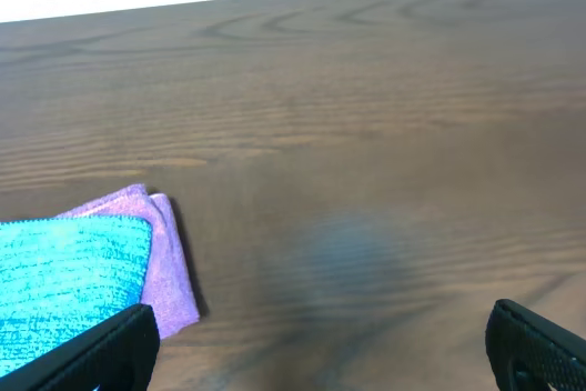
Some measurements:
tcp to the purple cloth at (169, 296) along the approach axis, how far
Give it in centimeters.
12.2 cm
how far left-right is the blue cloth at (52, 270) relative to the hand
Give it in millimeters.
170 mm left
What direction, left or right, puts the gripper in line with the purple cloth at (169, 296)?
left
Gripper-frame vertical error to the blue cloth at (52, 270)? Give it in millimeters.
75 mm down
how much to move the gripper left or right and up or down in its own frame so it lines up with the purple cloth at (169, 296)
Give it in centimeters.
10.2 cm left, 10.3 cm down
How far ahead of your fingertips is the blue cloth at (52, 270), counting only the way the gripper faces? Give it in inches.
4.5 in
